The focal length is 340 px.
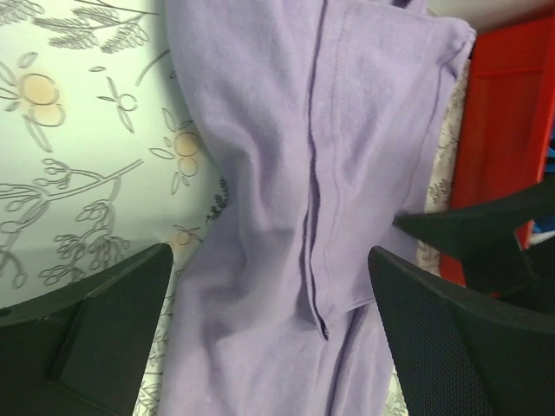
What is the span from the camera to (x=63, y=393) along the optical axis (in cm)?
7.4

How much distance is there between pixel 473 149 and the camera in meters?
0.346

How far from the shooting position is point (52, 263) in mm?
124

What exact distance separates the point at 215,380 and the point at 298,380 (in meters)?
0.079

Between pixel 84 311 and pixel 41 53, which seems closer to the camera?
pixel 84 311

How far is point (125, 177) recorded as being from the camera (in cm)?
13.6

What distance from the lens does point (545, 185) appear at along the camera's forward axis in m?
0.247

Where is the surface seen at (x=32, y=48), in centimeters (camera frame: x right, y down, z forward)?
(-7.8, -5.3, 11.0)

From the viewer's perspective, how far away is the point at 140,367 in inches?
4.56

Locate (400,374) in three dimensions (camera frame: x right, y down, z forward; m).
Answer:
(0.043, 0.055, 0.113)

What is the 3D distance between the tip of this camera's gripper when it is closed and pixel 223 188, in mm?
41

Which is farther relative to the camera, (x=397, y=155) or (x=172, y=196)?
(x=397, y=155)

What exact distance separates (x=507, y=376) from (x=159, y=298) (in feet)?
0.376

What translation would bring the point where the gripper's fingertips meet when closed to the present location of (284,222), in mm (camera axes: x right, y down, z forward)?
(8, -13, 16)

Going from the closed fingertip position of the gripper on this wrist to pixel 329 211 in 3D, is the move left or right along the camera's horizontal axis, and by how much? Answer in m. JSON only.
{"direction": "right", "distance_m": 0.035}

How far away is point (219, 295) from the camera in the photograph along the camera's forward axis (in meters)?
0.165

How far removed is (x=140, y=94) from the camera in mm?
135

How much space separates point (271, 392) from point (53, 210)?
17.1 cm

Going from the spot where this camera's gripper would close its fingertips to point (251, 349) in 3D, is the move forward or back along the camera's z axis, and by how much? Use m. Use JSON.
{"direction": "forward", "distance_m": 0.036}

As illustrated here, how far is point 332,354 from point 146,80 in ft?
0.747

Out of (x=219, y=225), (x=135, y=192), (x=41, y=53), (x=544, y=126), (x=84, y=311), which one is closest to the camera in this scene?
(x=84, y=311)

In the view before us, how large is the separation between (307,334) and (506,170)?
253 mm

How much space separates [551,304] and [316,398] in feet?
0.566

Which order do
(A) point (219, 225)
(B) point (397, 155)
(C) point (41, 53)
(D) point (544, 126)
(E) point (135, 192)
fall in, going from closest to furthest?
(C) point (41, 53)
(E) point (135, 192)
(A) point (219, 225)
(B) point (397, 155)
(D) point (544, 126)

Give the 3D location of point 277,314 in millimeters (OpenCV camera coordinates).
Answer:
(4, 56, 184)

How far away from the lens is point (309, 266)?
195mm
